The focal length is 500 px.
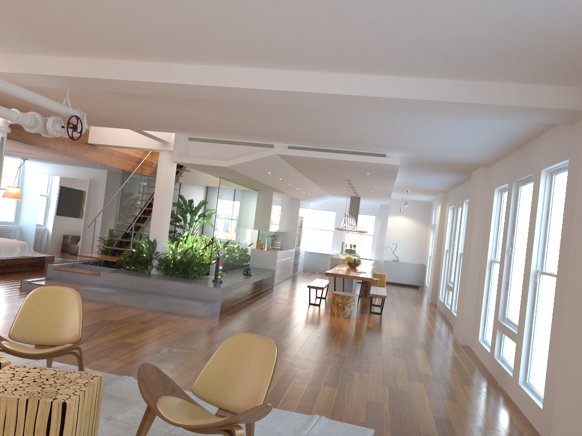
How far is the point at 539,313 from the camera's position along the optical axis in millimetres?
4830

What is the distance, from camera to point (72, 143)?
8772 millimetres

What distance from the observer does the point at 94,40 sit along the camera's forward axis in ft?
13.2

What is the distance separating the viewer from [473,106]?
406 cm

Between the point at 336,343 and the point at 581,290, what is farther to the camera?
the point at 336,343

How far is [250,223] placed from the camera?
1219 cm

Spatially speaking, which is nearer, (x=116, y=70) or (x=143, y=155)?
(x=116, y=70)

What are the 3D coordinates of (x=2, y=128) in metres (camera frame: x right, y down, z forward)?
(-2.85, -0.89, 4.98)

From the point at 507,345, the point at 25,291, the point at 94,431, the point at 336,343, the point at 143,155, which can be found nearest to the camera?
the point at 94,431

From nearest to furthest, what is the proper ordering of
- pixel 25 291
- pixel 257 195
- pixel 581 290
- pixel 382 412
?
pixel 581 290 < pixel 382 412 < pixel 25 291 < pixel 257 195

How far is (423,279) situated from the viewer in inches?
618

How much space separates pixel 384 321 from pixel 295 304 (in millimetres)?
1758

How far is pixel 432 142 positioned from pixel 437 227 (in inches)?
263

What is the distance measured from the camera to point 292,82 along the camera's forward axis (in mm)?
4217

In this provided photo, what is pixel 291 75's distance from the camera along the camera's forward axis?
4222mm

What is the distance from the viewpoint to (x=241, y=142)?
7724 mm

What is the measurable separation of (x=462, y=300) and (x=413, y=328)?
1.06 metres

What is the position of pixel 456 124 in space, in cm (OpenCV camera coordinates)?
(166, -94, 506)

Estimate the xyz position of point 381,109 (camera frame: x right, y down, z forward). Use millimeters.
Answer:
(806, -968, 4507)

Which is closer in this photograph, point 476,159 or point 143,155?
point 476,159

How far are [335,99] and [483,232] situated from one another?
4159 mm

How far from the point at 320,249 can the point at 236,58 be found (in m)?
13.6

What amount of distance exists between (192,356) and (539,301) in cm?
354
